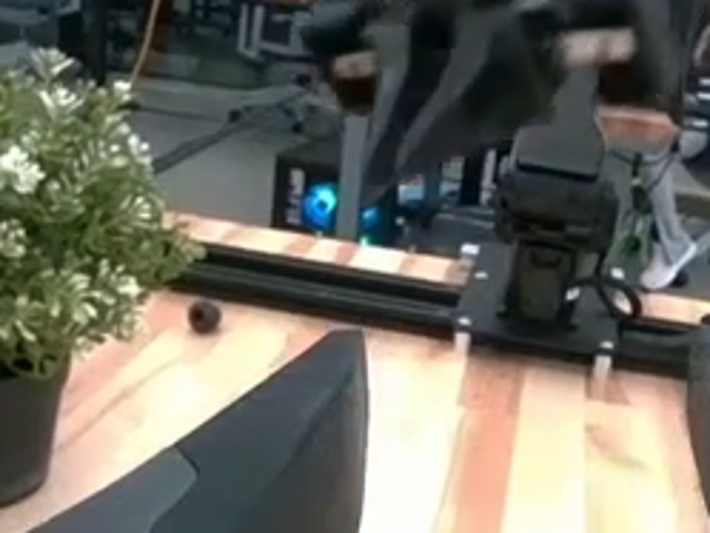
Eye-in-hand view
How far off is the surface at x=357, y=428 from whoever took this picture? (Unit: millimetres) Format: JSON
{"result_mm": 97}
Camera-to-surface at x=255, y=4 range? (Unit: millimetres) Format: JSON
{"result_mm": 4421}
is the surface at x=255, y=528 behind the surface at x=546, y=349 depth-wise
Format: JSON
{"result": false}
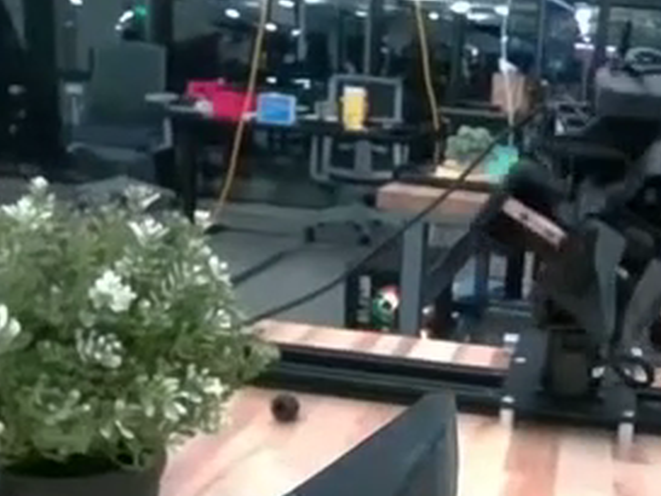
How far off is the surface at x=95, y=250 from whoever took this picture? (Unit: millimetres) Format: JSON
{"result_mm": 447}
Camera-to-surface at x=236, y=427 range? (Unit: millimetres) Format: JSON
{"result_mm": 722}
is the surface at x=64, y=54 behind the surface at x=637, y=233 depth-wise
Format: JSON
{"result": true}
